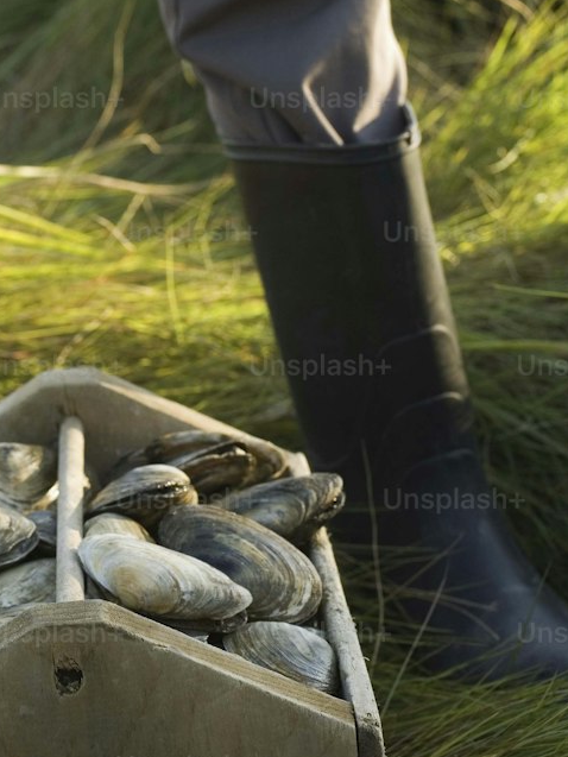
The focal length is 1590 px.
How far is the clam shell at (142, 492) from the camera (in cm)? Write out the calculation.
Endpoints: (86, 520), (180, 469)
True span ≈ 8.2 cm
Span in the image = √((180 − 86)² + (520 − 469)²) = 107 px
Depth = focal length × true span ÷ span in the image = 1590 × 8.2 ÷ 107 = 121.9 cm
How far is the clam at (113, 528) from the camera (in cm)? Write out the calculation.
Endpoints: (83, 530), (148, 532)
True span ≈ 4.8 cm
Span in the image = √((148 − 83)² + (532 − 530)²) = 65 px
Depth = focal length × true span ÷ span in the image = 1590 × 4.8 ÷ 65 = 117.4 cm
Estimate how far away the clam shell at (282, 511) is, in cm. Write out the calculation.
Endpoints: (222, 506), (342, 480)
True span ≈ 9.6 cm
Span in the image = √((342 − 222)² + (506 − 480)²) = 123 px
Depth = focal length × true span ÷ span in the image = 1590 × 9.6 ÷ 123 = 124.1 cm
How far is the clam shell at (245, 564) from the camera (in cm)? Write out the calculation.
Endpoints: (179, 507), (314, 618)
True span ≈ 12.8 cm
Span in the image = √((314 − 179)² + (618 − 507)²) = 175 px
Depth = focal length × true span ÷ span in the image = 1590 × 12.8 ÷ 175 = 116.3 cm
